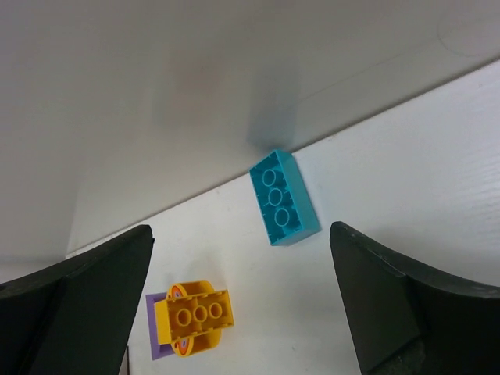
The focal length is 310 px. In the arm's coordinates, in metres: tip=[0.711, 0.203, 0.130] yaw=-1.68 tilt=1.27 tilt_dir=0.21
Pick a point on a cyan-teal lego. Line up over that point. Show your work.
Cyan-teal lego: pixel (287, 210)
Where the gripper would land: (337, 241)
Offset right in the image ≈ -0.023 m
Offset up in the image ≈ 0.022 m
Image right, in the arm's axes = (cos(yaw), sin(yaw)) = (cos(-1.68), sin(-1.68)) = (-0.109, -0.994)
Image up, in the arm's axes = (-sin(yaw), cos(yaw)) = (0.994, -0.109)
Move = offset right × image right + offset up × image up = -0.023 × (-0.109, -0.994) + 0.022 × (0.994, -0.109) = (0.024, 0.020) m
Goal = tip + move = (0.711, 0.203) + (0.024, 0.020) = (0.735, 0.223) m
Length of the move = √(0.024² + 0.020²) = 0.031 m
Lined up already (within 0.02 m)? 0.031 ≥ 0.02, so no
